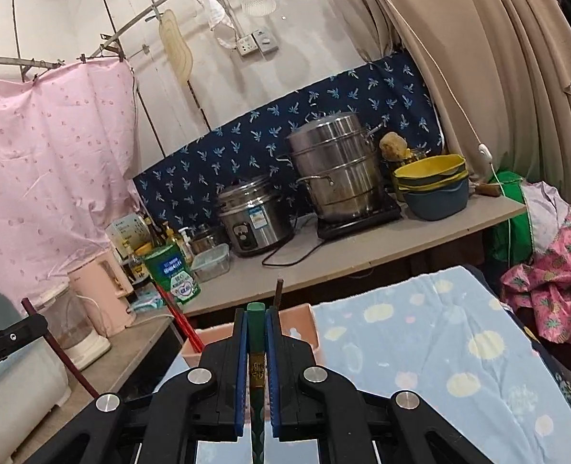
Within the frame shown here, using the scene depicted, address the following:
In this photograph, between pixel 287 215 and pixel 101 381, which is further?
pixel 287 215

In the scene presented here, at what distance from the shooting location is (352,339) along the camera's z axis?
501mm

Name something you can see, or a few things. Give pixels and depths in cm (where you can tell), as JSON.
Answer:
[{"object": "pink perforated utensil basket", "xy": [298, 323], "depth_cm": 40.6}, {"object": "green chopstick", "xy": [256, 368]}]

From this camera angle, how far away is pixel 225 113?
4.328ft

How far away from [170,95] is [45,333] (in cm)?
143.3

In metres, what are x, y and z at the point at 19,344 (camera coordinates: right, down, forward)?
(-0.195, 0.082, 0.141)

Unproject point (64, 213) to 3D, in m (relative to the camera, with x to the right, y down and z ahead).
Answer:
(-0.831, -0.082, 0.898)

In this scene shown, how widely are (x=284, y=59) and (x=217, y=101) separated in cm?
37.7

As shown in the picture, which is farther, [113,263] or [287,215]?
[287,215]

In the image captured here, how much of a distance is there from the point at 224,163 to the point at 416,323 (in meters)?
1.064

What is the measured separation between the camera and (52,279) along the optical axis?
76.8 cm

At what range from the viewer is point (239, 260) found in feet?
3.676

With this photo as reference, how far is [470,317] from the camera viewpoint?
0.419 metres

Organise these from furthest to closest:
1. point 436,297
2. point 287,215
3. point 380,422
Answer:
point 287,215 > point 436,297 > point 380,422

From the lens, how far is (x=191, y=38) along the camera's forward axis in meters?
1.206

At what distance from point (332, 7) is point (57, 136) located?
54.24 inches

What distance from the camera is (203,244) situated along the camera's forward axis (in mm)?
1250

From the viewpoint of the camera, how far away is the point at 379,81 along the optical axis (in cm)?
107.6
